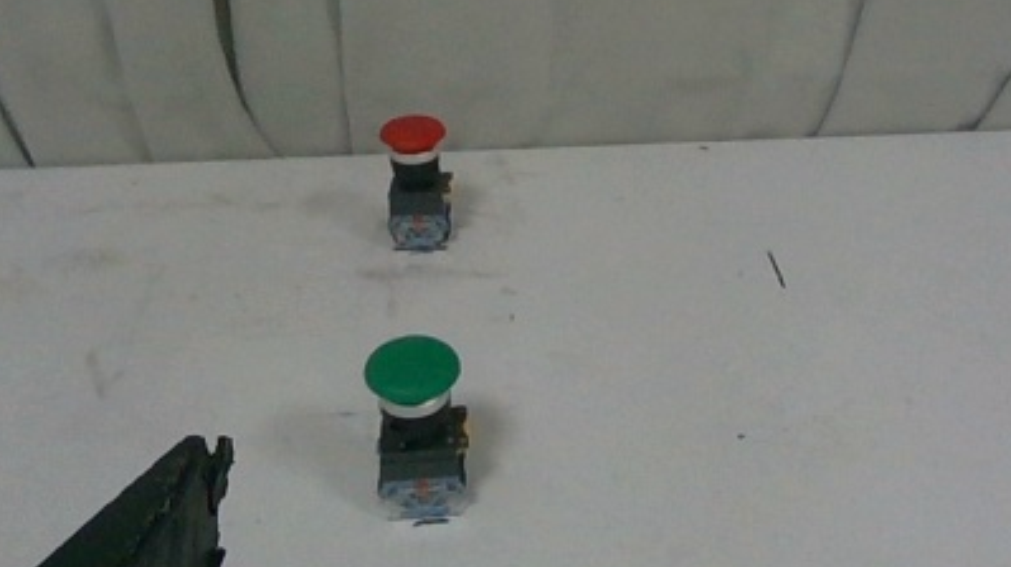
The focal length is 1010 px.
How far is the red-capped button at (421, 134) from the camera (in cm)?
57.7
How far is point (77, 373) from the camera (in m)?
0.52
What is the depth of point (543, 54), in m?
0.67
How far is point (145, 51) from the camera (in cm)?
65.0
